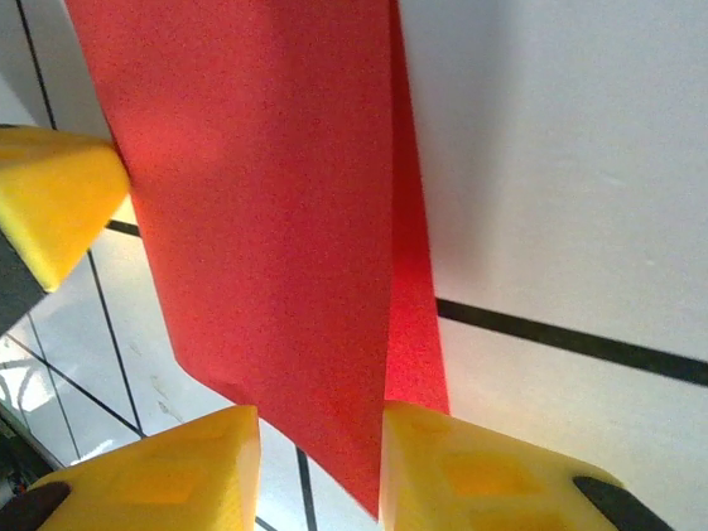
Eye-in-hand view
Query: right of the claw: the red paper at (x=237, y=53)? Return JSON.
Result: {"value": false}
Query: Which one, up or down in the camera frame, makes the tool point straight at the red paper at (x=237, y=53)? Return JSON.
Result: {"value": "up"}
